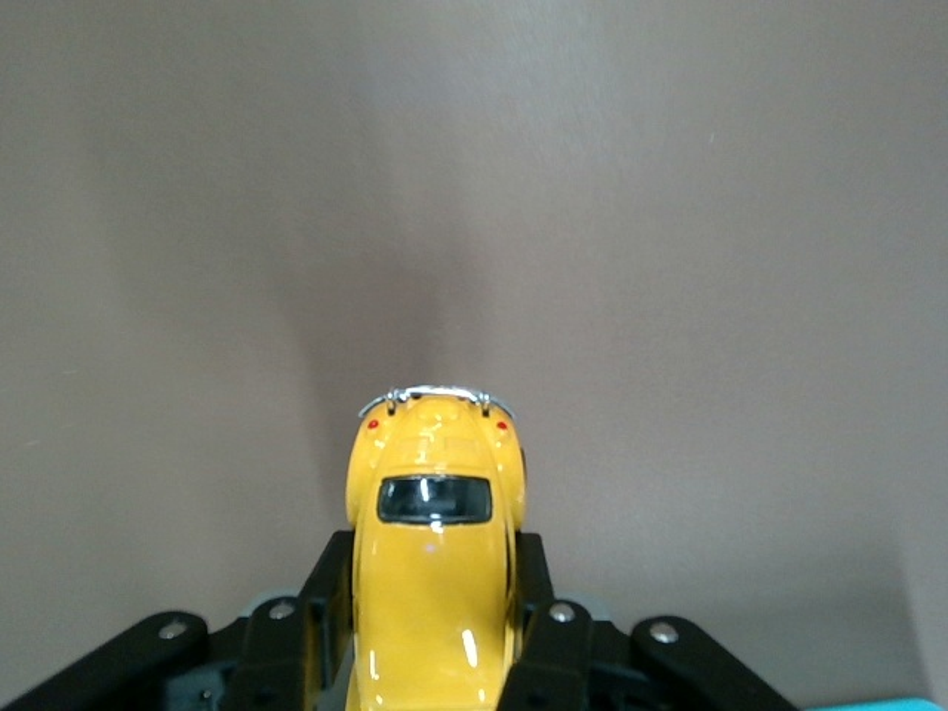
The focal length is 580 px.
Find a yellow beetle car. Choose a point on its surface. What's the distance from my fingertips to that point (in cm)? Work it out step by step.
Where the fingertips would meet: pixel (439, 566), depth ≈ 16.4 cm
Yellow beetle car: pixel (436, 482), depth ≈ 13.6 cm
Ahead = object depth - fingertip depth = 13.6 - 16.4 = -2.8 cm
Right of the fingertips ≈ 0.1 cm
Down from the fingertips ≈ -3.0 cm
Distance = √(ahead² + right² + down²) = √((-2.8)² + 0.1² + (-3.0)²) = 4.1 cm
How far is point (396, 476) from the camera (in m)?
0.138
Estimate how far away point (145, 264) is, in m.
0.227
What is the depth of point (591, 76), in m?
0.219
